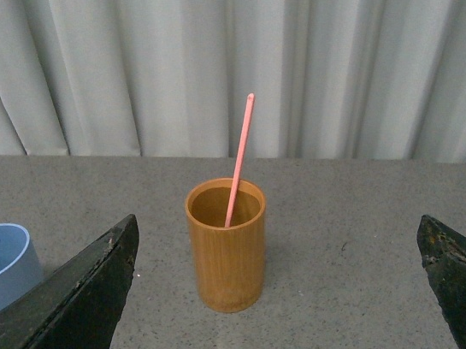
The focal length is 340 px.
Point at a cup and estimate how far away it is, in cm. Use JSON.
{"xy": [229, 254], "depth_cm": 33.0}
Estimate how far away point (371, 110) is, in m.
0.661
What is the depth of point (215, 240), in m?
0.321
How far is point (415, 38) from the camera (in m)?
0.563
